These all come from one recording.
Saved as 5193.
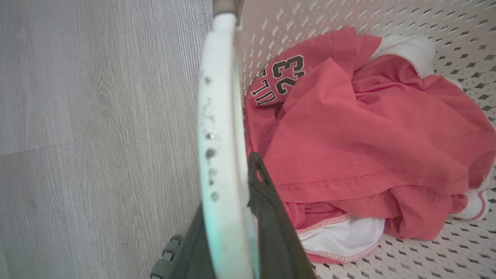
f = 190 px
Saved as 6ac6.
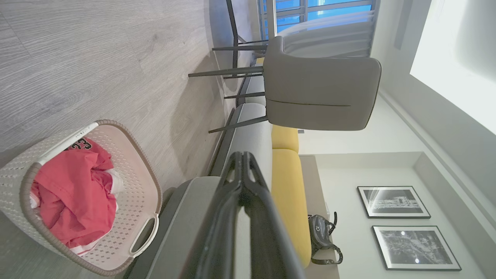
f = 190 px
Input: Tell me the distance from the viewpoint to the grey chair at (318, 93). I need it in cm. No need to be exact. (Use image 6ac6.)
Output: 93 cm.
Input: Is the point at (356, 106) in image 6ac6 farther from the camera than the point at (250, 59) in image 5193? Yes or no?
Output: Yes.
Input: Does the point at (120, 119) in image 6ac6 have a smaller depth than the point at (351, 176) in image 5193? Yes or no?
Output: No.
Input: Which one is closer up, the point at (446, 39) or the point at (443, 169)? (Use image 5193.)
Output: The point at (443, 169).
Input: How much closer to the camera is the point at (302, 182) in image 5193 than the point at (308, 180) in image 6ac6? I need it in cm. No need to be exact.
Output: 215 cm.
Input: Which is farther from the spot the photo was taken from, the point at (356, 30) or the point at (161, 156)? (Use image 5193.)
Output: The point at (161, 156).
